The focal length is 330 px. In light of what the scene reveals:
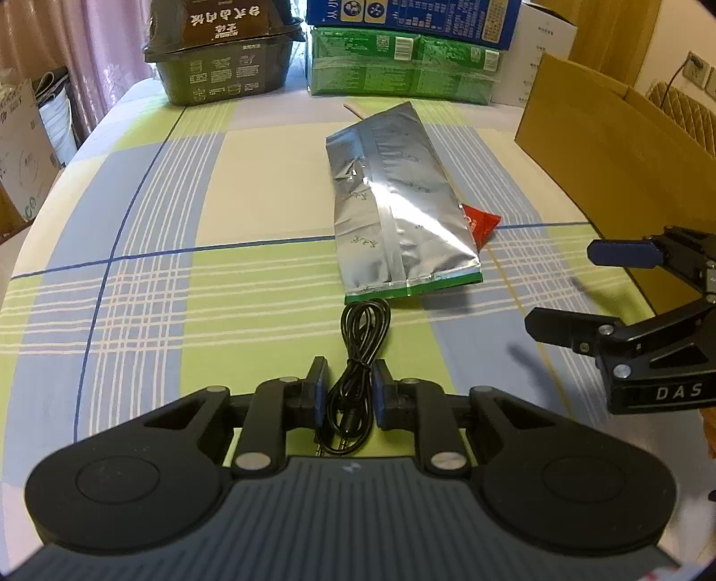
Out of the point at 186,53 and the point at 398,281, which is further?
the point at 186,53

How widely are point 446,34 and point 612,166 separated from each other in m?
0.263

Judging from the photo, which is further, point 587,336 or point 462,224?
point 462,224

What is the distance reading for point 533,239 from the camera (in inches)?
9.88

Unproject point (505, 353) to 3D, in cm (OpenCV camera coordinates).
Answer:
(9.3, 4.1, 18.5)

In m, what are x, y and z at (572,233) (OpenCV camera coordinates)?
(0.206, -0.049, 0.263)

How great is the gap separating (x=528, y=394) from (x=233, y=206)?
0.243 m

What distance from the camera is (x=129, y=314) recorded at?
178 millimetres

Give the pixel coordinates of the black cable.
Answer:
(356, 358)

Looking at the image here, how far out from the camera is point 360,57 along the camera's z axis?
13.28 inches

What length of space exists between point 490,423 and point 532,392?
122 mm

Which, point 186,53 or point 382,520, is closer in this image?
point 382,520

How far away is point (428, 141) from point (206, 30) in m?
0.285

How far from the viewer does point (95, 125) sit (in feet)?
3.231

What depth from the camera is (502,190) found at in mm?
287

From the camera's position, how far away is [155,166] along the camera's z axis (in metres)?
0.270

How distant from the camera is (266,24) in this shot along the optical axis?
28.9 centimetres

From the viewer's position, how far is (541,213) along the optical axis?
27.4cm
